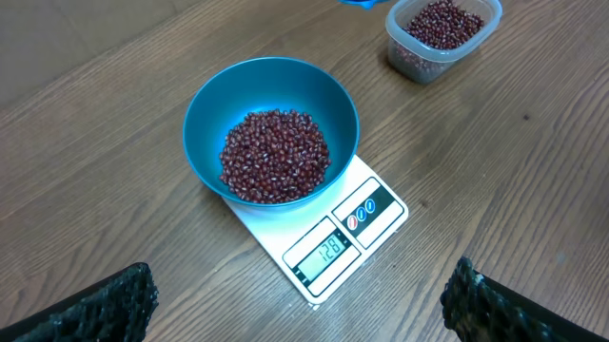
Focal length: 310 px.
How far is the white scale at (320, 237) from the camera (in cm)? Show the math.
True span ≈ 15.1 cm
Edge pixels: (270, 255), (370, 168)
Span in the image = √((370 - 270)² + (255 - 168)²) = 133 px
Distance = focal length · true span / span in the image = 310 · 15.1 / 133 = 35.2 cm
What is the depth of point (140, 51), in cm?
47.0
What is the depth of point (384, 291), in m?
0.33
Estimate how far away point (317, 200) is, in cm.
34.7
